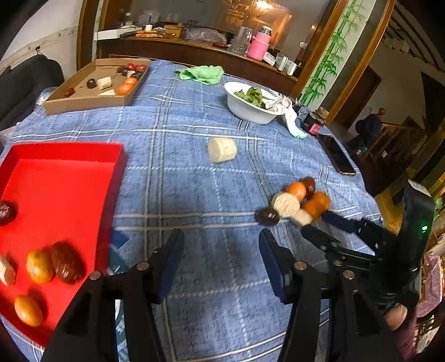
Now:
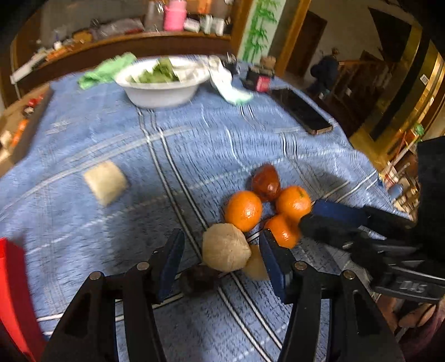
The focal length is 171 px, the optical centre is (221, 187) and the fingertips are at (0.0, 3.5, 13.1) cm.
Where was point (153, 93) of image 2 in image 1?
[247, 109]
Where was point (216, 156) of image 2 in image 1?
[281, 163]
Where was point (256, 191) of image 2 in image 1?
[304, 185]
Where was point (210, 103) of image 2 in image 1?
[279, 130]
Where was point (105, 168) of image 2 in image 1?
[228, 141]
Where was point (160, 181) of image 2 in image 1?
[250, 163]
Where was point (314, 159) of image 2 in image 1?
[337, 187]
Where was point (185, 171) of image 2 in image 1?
[264, 164]
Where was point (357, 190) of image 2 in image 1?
[360, 214]
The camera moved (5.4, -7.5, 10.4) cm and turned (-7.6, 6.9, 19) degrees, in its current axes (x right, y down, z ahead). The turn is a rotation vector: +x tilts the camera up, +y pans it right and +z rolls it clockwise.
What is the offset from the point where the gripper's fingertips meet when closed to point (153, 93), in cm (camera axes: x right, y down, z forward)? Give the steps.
Match in image 1: (247, 109)
Lens distortion: too large to triangulate
Estimated depth ~ 19.1 cm
Right of the camera ~ -9.2 cm
Down from the camera ~ -12.5 cm
From the fingertips = (right, down, depth) - fingertips = (-9.2, -12.5, 19.1) - (0.0, 3.5, 13.1) = (-9.2, -16.0, 6.0) cm
Between the fingers? no
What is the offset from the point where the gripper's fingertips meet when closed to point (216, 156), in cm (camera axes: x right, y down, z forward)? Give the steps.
Match in image 1: (281, 163)
Lens distortion: too large to triangulate
Estimated depth ~ 19.7 cm
Right of the camera = (x - centre x) * depth / focal length = (216 - 221) * 19.7 / 171 = -0.6 cm
Down from the camera = (y - centre y) * depth / focal length = (156 - 187) * 19.7 / 171 = -3.6 cm
From the fingertips = (right, down, depth) - fingertips = (-0.6, -3.6, 19.7) - (0.0, 3.5, 13.1) = (-0.6, -7.1, 6.6) cm
Between the fingers? no
